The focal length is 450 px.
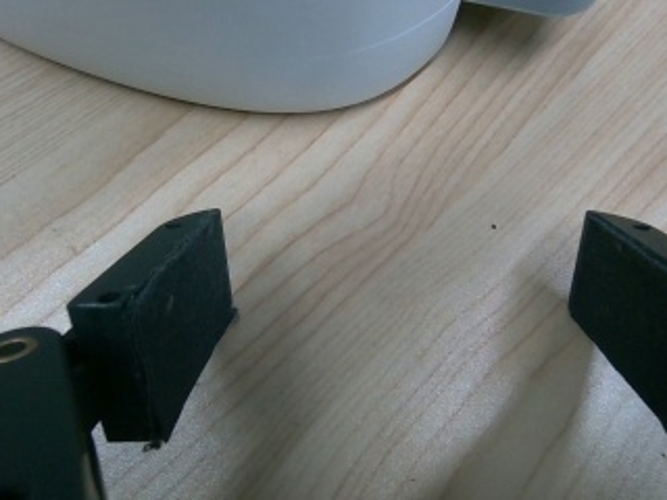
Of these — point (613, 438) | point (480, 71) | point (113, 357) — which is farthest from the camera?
point (480, 71)

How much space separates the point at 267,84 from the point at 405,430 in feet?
0.283

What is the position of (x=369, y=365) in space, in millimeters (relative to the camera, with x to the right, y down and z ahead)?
(8, 25, 96)

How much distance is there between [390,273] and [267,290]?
28 mm

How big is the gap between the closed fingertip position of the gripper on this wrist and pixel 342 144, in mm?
36

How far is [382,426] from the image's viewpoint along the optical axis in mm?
91

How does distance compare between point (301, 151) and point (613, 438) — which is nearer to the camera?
point (613, 438)

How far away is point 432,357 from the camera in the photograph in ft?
0.315

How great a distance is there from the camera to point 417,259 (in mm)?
106

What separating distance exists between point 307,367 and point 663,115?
11.9cm

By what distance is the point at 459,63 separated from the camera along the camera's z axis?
131 mm

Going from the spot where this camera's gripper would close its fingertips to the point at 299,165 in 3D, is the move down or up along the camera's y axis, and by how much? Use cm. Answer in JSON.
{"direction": "up", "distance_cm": 2.4}

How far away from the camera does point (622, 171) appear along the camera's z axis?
4.42 inches

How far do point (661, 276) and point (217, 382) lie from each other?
3.32 inches

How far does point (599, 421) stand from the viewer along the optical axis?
0.088 meters

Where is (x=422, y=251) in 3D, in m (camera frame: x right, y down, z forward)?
(0.021, 0.000, 0.107)

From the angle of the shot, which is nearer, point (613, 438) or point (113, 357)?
point (113, 357)

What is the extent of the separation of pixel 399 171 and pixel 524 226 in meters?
0.034

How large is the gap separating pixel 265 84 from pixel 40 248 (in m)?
0.067

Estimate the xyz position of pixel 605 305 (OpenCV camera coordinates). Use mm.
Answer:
(50, 10, 79)

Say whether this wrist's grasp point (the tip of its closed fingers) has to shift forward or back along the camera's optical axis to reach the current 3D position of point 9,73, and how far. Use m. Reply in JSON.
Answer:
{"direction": "forward", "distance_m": 0.027}

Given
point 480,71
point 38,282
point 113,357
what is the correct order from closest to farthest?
point 113,357 → point 38,282 → point 480,71

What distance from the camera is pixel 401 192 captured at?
0.114 metres

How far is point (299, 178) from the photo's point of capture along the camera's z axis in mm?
117

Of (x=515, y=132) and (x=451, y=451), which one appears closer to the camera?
(x=451, y=451)

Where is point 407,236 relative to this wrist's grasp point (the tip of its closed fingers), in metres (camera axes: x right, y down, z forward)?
(-0.001, -0.005, -0.002)

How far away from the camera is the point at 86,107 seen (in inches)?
5.16
